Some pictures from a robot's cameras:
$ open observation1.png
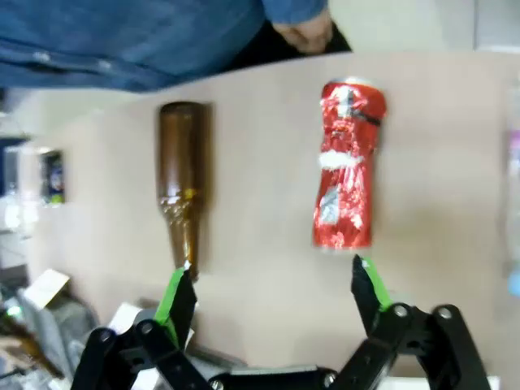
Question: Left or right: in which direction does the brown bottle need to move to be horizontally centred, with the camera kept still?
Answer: right

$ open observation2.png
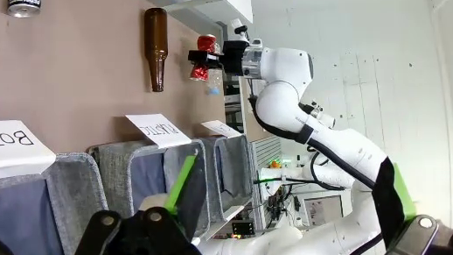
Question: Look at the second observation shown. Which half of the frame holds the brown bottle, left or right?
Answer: left

